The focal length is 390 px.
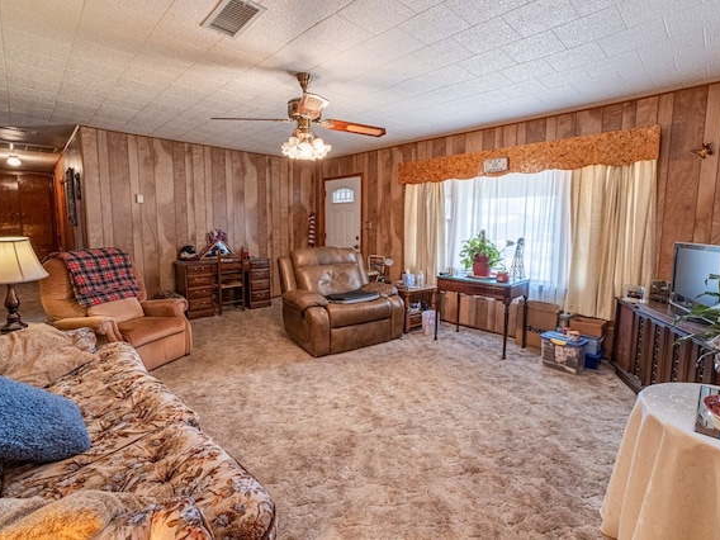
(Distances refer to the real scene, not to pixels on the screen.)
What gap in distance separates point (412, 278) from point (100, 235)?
3967 mm

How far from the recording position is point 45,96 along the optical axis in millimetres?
3571

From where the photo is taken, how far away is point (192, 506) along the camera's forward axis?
3.03 feet

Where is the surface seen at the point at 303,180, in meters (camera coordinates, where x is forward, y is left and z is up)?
(6.88, 1.00, 1.59)

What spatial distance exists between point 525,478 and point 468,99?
9.84ft

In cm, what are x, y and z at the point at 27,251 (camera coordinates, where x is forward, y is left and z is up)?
(275, 233, 13)

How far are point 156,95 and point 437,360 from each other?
140 inches

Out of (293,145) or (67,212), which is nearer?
(293,145)

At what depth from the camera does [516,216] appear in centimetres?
428

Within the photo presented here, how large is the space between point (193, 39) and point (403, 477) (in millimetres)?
2841

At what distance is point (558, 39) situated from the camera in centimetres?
230

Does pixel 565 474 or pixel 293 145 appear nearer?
pixel 565 474

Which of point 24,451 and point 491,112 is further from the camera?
point 491,112

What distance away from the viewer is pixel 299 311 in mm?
3863

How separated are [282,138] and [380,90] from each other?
2.22 meters

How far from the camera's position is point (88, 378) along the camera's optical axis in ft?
7.09

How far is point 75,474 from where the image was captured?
1.36m

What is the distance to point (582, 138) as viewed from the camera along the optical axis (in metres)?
3.62

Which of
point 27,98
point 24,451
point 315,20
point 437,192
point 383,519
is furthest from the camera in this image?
point 437,192

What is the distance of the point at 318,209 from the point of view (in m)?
7.01

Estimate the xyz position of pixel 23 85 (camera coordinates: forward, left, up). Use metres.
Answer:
(3.26, 2.79, 1.53)

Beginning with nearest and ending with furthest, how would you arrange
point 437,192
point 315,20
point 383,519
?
point 383,519 → point 315,20 → point 437,192

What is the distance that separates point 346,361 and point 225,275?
285 cm
